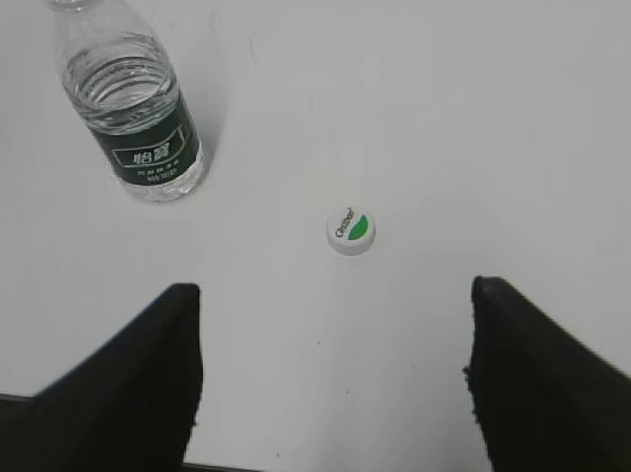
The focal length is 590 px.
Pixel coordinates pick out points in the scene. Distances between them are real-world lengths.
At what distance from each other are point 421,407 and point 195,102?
0.899ft

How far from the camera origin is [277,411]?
0.333 m

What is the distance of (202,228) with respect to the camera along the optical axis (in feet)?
1.293

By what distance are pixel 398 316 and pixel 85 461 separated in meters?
0.297

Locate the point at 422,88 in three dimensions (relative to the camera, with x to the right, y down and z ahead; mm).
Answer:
(82, -113, 446)

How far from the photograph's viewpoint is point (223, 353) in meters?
0.352

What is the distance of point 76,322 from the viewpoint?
14.37 inches

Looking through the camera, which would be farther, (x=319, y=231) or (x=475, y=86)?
(x=475, y=86)

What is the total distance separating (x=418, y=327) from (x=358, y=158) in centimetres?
13.0

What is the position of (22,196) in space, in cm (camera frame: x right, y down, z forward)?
(-19.7, -2.7, 41.2)

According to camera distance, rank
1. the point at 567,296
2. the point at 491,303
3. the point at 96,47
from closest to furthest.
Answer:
the point at 491,303 → the point at 96,47 → the point at 567,296

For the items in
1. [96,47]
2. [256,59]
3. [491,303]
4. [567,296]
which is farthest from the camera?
[256,59]

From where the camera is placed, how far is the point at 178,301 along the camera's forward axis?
10.8cm

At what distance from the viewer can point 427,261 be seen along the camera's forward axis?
0.374 metres

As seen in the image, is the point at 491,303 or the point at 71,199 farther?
the point at 71,199

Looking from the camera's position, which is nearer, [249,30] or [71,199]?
[71,199]

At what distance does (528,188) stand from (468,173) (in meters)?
0.042

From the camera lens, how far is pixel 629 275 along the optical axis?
363mm

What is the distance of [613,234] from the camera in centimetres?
37.7

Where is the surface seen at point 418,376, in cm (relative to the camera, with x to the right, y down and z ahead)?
(5.9, 7.9, 33.9)

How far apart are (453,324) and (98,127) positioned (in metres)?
0.233

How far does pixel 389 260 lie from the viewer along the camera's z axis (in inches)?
14.80

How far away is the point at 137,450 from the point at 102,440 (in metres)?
0.014
